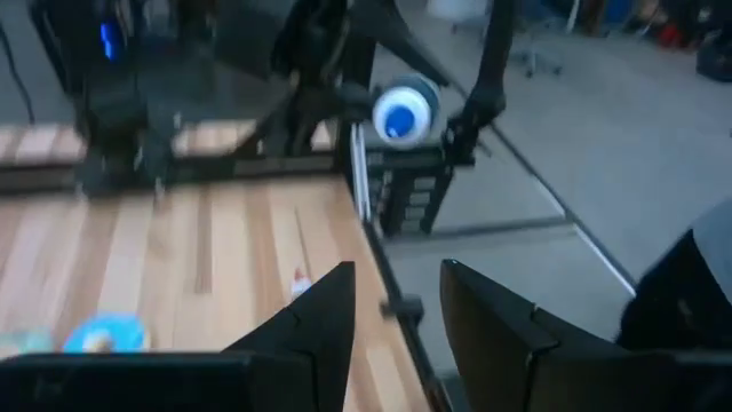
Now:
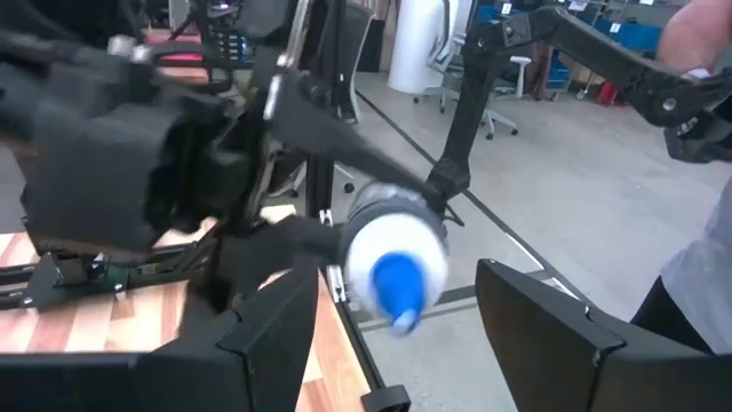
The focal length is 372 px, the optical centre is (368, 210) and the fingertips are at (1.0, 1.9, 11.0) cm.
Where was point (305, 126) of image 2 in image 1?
[370, 16]
